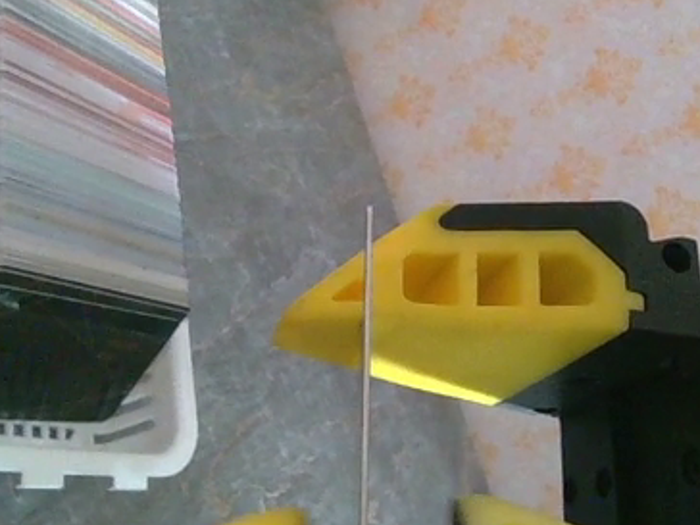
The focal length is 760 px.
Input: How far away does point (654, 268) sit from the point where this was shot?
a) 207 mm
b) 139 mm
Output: b
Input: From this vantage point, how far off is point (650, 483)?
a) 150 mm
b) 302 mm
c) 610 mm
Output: a
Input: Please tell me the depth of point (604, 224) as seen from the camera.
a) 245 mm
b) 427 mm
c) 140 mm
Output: c
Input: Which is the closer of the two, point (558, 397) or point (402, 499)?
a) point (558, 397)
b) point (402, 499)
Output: a
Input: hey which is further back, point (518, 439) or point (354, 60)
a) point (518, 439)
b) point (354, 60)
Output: b
